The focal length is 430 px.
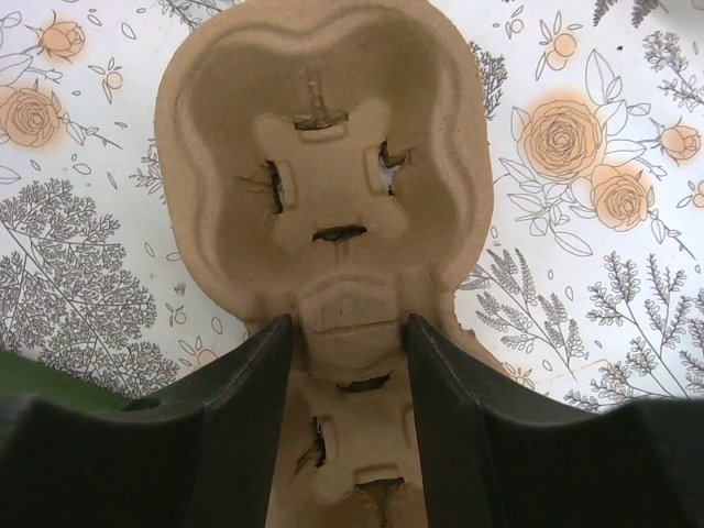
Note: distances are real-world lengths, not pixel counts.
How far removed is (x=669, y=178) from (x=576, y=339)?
0.089 metres

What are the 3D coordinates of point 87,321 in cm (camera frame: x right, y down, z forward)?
(-12.8, 2.6, 20.7)

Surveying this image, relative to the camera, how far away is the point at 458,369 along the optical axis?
95mm

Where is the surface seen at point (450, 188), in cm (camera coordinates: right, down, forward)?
(3.1, -2.5, 13.6)

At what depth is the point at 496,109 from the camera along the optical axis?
20.2cm

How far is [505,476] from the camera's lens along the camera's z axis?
57mm

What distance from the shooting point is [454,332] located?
0.468 ft

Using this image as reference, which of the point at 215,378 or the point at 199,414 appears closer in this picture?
the point at 199,414

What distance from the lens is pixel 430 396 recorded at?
0.341ft

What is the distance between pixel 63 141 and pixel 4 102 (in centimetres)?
3.2

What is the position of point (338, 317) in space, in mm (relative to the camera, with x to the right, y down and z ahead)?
(-5, 16, 139)

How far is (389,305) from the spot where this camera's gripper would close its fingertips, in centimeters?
1.8

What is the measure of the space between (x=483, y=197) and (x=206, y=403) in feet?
0.332

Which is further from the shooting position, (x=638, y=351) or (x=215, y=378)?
(x=638, y=351)

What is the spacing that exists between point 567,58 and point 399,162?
0.355 feet

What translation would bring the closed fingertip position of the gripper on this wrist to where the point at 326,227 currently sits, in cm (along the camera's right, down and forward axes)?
(-0.9, -3.6, 2.5)

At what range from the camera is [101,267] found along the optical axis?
205mm

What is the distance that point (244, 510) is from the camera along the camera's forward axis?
0.286 feet

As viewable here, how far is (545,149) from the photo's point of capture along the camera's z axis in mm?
204

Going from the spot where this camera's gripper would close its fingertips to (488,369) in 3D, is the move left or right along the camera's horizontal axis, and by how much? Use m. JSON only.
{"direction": "right", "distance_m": 0.032}

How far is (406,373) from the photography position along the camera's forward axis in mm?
180

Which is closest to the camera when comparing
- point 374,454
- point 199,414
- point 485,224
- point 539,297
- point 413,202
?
point 199,414

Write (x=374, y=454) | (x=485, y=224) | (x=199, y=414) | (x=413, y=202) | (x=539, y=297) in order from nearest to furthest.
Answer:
(x=199, y=414)
(x=485, y=224)
(x=413, y=202)
(x=374, y=454)
(x=539, y=297)

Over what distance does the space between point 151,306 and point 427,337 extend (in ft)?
0.481

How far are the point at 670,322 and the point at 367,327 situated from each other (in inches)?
6.54

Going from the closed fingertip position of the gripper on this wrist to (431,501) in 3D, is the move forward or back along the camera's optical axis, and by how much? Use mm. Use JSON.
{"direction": "back", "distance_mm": 45}

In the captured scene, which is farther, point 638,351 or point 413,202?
point 638,351
